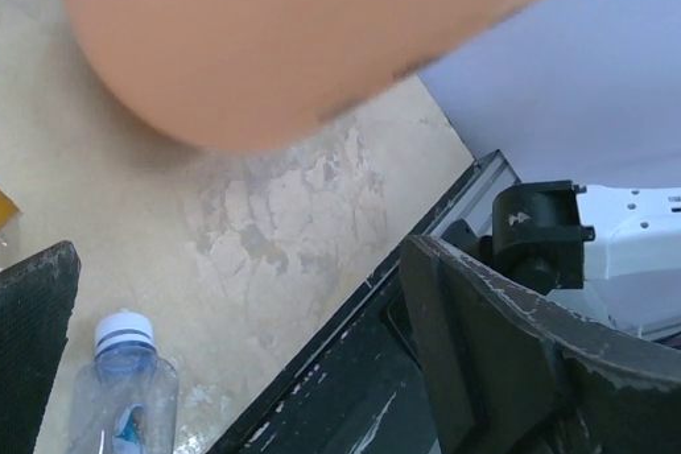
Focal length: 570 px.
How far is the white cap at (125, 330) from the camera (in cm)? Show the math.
Physical span ≈ 3.0 cm
Opposite edges: (96, 334), (152, 327)
Span in pixels = sqrt((152 - 96)^2 + (334 - 327)^2) = 56 px
Distance from the camera = focal length * physical span / span in pixels = 570 * 3.0 / 56 = 30.5 cm
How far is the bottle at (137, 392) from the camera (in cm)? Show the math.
Physical span ≈ 5.3 cm
Opposite edges: (74, 385), (176, 397)
Span in pixels = sqrt((176 - 74)^2 + (397 - 385)^2) = 103 px
Distance from the camera = focal length * physical span / span in pixels = 570 * 5.3 / 103 = 29.3 cm
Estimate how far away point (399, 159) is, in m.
0.627
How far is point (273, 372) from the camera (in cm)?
39.4
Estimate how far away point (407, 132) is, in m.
0.666
